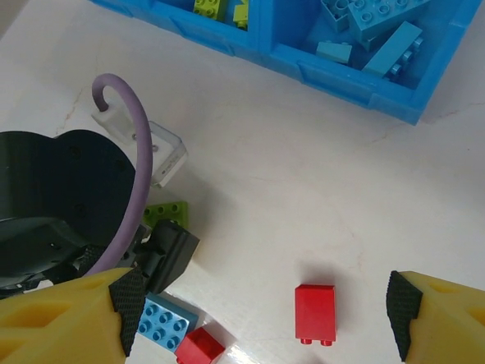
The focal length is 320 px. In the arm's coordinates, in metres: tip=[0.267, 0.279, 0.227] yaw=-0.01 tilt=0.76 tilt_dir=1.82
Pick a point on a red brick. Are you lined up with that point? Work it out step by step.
Red brick: pixel (316, 313)
Spot straight below the gripper: (318, 264)
Offset right in the picture ~ -0.002 m
Offset up in the picture ~ -0.037 m
Picture right, in the arm's axes = (cos(yaw), sin(yaw)) = (cos(-0.01), sin(-0.01)) = (1.000, -0.010)
Picture up, in the arm's axes = (-sin(yaw), cos(yaw)) = (0.010, 1.000)
Move = offset right * picture right + offset up * picture up = -0.002 * (1.000, -0.010) + (-0.037) * (0.010, 1.000) = (-0.002, -0.037) m
Goal = tip + move = (0.267, 0.279) + (-0.002, -0.037) = (0.265, 0.242) m
Distance to move = sqrt((-0.002)**2 + (-0.037)**2) = 0.037 m
Lined up (within 0.02 m)? 0.037 >= 0.02, so no
